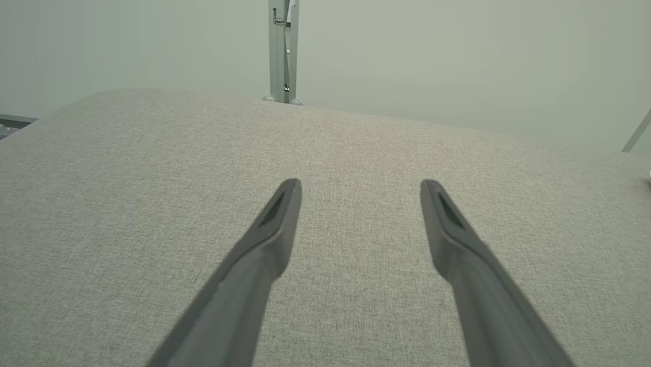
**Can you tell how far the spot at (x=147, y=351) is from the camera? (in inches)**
I'd say 7.0 in.

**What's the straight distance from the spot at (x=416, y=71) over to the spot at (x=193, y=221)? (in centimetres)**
Close to 59.7 cm.

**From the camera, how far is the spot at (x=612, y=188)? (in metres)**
Maybe 0.328 m.

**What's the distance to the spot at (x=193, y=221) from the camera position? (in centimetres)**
Depth: 24.3 cm.

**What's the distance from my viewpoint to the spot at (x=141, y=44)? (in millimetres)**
The camera is 701 mm from the spot at (x=141, y=44).

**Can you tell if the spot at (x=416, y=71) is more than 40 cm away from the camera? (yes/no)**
Yes

